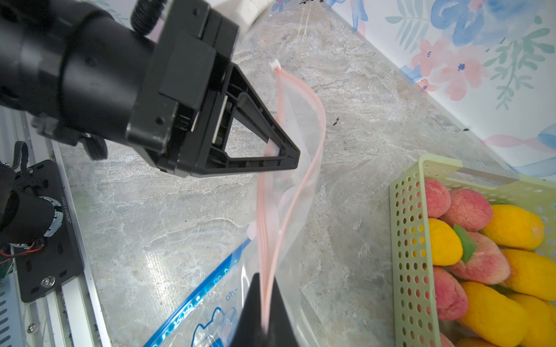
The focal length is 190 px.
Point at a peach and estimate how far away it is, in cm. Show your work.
Location: (485, 269)
Opposite edges: (473, 281), (494, 242)
Span in the image = sqrt((494 - 473)^2 + (281 - 242)^2) = 44 px
Physical span: about 5.8 cm
Distance from the camera = focal length * physical span / span in the image = 190 * 5.8 / 44 = 25.0 cm
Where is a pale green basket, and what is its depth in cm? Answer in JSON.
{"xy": [412, 331], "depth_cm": 24.6}
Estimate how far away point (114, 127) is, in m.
0.094
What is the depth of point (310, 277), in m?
0.295
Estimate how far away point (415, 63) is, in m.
0.465
